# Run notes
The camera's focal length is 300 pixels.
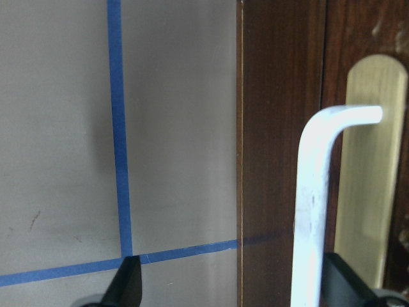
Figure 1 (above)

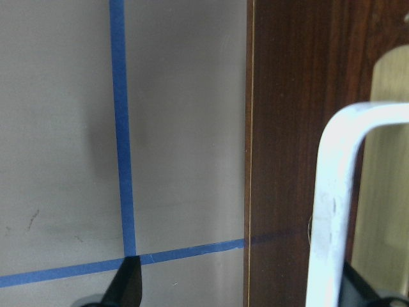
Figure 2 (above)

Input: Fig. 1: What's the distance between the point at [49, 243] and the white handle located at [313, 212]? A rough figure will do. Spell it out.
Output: Twenty-two centimetres
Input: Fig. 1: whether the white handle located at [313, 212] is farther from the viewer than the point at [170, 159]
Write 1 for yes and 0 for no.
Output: 0
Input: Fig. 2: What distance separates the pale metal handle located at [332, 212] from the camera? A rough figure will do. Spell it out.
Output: Thirteen centimetres
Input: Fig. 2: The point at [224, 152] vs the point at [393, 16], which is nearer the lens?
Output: The point at [393, 16]
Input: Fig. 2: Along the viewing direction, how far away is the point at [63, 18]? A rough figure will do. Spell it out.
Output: Twenty-one centimetres
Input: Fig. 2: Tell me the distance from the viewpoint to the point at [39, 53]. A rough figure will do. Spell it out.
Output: Twenty-one centimetres
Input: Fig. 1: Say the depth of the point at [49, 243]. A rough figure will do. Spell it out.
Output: Twenty-five centimetres
